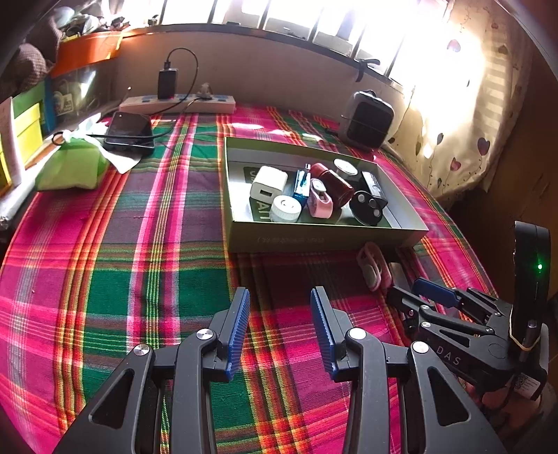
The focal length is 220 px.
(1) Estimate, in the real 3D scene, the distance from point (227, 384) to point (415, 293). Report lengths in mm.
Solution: Approximately 206 mm
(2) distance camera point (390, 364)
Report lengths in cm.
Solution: Approximately 6.2 cm
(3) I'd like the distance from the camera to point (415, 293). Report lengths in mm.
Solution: Approximately 198 mm
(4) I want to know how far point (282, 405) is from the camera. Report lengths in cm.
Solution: Approximately 10.5 cm
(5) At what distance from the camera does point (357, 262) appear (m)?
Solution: Approximately 0.203 m
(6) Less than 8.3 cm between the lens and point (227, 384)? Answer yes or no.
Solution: No
